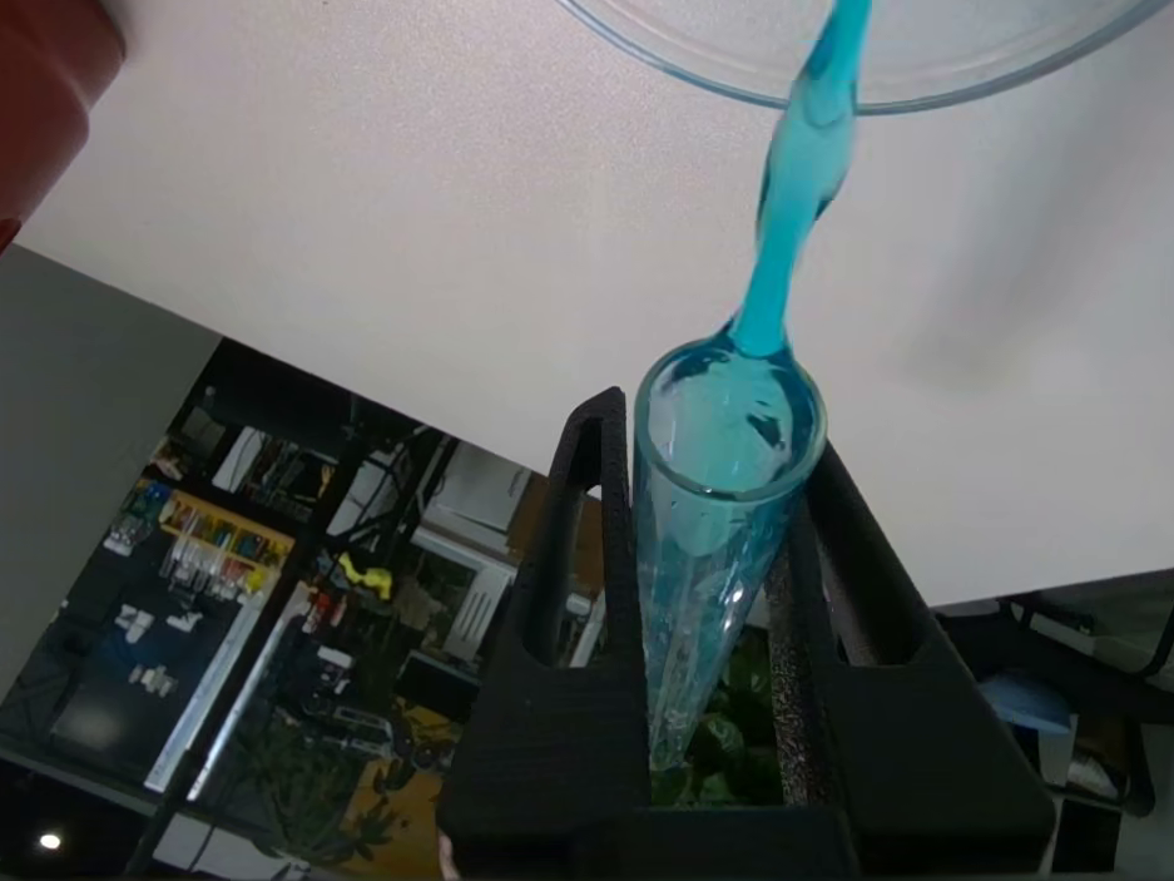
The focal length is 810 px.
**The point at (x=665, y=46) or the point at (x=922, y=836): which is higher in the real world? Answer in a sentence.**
It's the point at (x=922, y=836).

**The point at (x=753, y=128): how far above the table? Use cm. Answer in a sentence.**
It's 0.0 cm up.

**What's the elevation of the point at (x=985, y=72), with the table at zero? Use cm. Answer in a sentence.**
It's 4.1 cm up.

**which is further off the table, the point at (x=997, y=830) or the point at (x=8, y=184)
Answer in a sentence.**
It's the point at (x=997, y=830).

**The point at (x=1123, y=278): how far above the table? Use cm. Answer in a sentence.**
Its height is 0.0 cm.

